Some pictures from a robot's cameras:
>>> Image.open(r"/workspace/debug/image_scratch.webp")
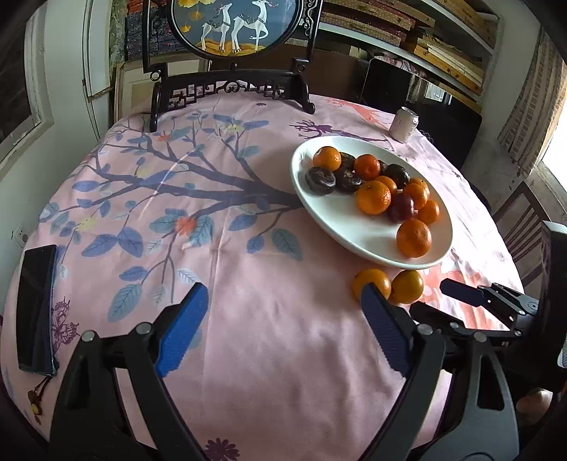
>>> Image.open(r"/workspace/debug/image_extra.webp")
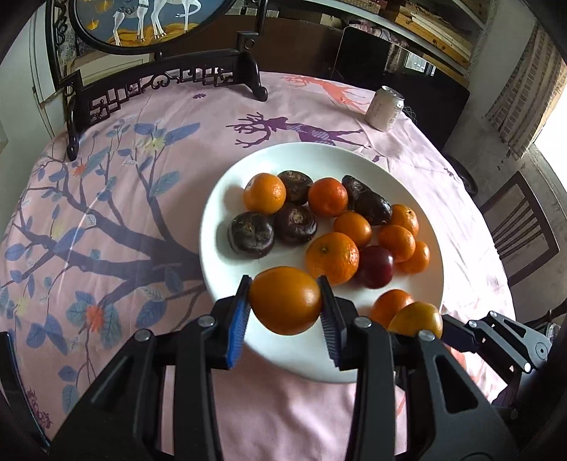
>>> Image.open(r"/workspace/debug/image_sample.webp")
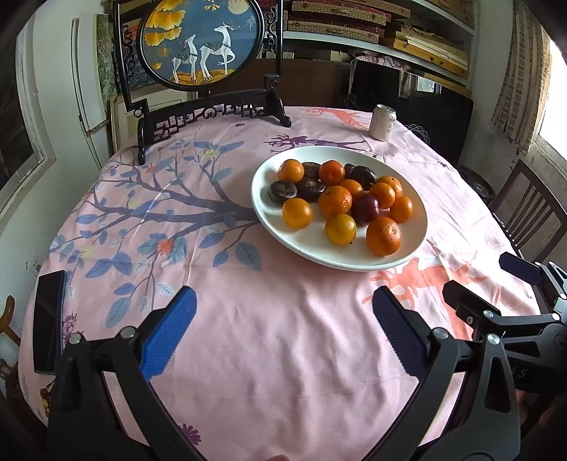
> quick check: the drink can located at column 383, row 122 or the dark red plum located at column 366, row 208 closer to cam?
the dark red plum
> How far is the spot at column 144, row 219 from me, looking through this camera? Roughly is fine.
around 282 mm
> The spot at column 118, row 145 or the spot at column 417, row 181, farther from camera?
the spot at column 118, row 145
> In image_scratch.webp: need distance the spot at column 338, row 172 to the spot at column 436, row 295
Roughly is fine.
around 208 mm
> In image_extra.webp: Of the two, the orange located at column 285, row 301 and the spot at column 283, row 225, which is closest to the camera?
the orange located at column 285, row 301
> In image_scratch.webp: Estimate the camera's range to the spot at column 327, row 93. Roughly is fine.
around 1027 mm
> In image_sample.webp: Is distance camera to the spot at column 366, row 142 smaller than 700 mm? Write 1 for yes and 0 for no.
1
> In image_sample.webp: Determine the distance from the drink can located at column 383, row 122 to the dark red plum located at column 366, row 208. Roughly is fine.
around 350 mm
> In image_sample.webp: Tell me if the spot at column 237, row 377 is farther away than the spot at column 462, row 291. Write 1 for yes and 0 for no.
1
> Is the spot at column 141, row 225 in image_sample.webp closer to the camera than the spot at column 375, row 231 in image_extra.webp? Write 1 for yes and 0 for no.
0
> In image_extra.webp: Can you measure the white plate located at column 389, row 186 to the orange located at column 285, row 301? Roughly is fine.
around 227 mm
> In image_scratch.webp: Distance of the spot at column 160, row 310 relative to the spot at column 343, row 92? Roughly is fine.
around 1261 mm
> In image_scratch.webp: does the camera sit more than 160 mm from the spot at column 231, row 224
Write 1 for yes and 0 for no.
1
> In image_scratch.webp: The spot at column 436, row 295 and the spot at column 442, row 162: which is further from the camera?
the spot at column 442, row 162
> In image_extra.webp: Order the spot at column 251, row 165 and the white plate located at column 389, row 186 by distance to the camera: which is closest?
the spot at column 251, row 165
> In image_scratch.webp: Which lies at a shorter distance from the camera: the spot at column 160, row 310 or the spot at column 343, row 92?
the spot at column 160, row 310
